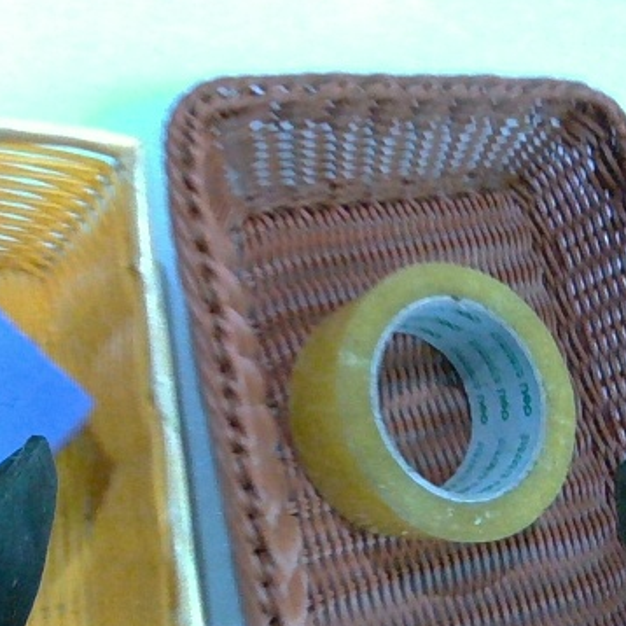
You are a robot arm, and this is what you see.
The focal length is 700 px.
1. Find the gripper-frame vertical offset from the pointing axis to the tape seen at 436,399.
5.1 in down
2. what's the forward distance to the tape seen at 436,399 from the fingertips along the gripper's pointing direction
7.5 in
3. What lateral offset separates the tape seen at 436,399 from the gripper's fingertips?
2.9 in right
